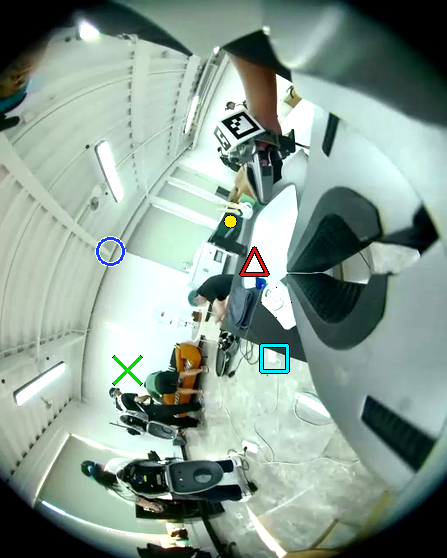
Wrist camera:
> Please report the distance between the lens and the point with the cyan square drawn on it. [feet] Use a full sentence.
The distance from the camera to the point with the cyan square drawn on it comes out to 3.5 feet.
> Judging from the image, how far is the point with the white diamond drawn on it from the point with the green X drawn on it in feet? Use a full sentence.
Going straight from the point with the white diamond drawn on it to the point with the green X drawn on it covers 11.8 feet.
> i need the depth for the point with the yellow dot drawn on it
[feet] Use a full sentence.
The camera sees the point with the yellow dot drawn on it at a depth of 9.4 feet.
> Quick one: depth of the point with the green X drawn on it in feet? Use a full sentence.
In camera coordinates, the point with the green X drawn on it has a depth of 7.2 feet.
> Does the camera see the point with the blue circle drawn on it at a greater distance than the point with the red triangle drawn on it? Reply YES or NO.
YES
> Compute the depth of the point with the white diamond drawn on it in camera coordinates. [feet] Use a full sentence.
Measured from the camera, the point with the white diamond drawn on it is 0.9 feet away.
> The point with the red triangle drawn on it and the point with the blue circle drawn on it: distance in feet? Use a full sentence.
As the crow flies, the point with the red triangle drawn on it to the point with the blue circle drawn on it is 10.9 feet.
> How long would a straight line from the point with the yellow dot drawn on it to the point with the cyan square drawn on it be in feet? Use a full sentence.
Going straight from the point with the yellow dot drawn on it to the point with the cyan square drawn on it covers 9.0 feet.
